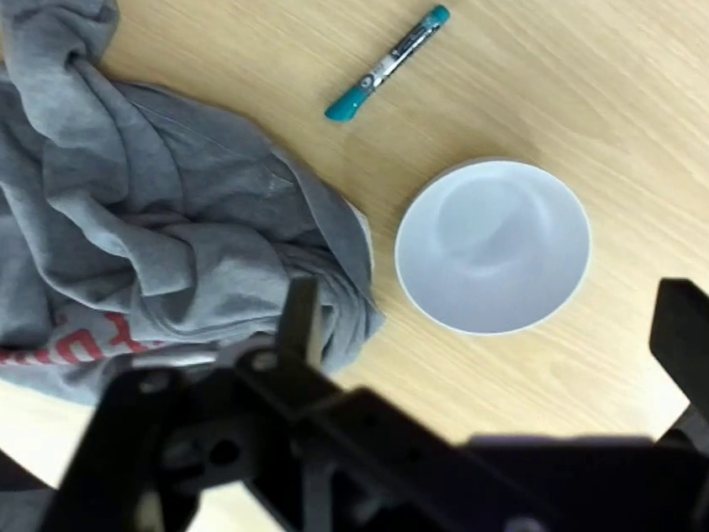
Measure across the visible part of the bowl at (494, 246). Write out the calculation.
Physical size ≈ 17.5 cm
Opposite edges: (394, 247), (589, 247)
Size in pixels = 589 - 394 = 195 px
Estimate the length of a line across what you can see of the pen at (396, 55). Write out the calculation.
Physical size ≈ 13.3 cm
Opposite edges: (332, 120), (445, 7)
Size in pixels = sqrt((445 - 332)^2 + (120 - 7)^2) = 160 px
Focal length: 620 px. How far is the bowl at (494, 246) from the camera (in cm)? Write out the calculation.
Distance from the camera = focal length * physical size / size in pixels = 620 * 17.5 / 195 = 55.6 cm
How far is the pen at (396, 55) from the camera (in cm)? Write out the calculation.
Distance from the camera = focal length * physical size / size in pixels = 620 * 13.3 / 160 = 51.5 cm
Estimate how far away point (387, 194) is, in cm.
59.0
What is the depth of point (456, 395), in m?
0.685
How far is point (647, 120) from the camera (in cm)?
55.4
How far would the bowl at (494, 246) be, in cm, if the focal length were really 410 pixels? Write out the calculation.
Distance from the camera = focal length * physical size / size in pixels = 410 * 17.5 / 195 = 36.8 cm
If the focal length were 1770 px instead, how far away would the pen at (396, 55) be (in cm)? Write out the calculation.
Distance from the camera = focal length * physical size / size in pixels = 1770 * 13.3 / 160 = 147.1 cm
